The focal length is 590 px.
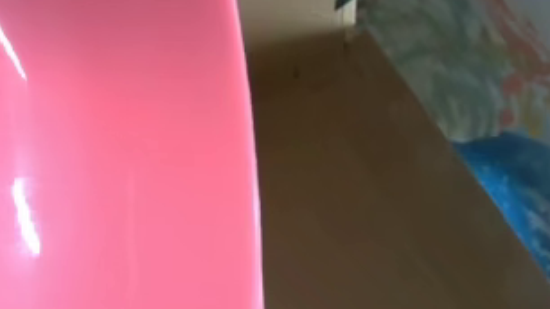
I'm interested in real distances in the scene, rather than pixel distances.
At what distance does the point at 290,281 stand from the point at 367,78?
0.963ft

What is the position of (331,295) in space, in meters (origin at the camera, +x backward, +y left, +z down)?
(-0.726, -0.072, 0.179)

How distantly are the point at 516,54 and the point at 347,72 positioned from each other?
1.018 m

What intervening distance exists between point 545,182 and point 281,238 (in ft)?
3.549

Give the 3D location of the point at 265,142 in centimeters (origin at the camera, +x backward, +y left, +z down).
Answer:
(-79.7, 1.3, -1.4)

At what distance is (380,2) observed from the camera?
5.576ft

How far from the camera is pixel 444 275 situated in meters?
0.720

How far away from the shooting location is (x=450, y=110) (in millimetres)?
1620

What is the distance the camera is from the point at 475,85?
5.344 feet

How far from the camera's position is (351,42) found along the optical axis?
819 millimetres

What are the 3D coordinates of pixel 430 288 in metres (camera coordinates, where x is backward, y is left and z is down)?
(-0.717, -0.194, 0.168)

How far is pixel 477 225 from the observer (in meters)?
0.736

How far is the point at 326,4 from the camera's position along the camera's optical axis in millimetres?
726

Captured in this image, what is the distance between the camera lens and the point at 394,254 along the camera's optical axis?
2.412ft

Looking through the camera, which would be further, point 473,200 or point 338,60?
point 338,60

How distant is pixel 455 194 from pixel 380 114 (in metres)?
0.146

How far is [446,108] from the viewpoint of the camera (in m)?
1.621

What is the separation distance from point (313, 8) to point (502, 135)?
1.054 metres

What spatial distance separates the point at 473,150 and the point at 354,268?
977mm
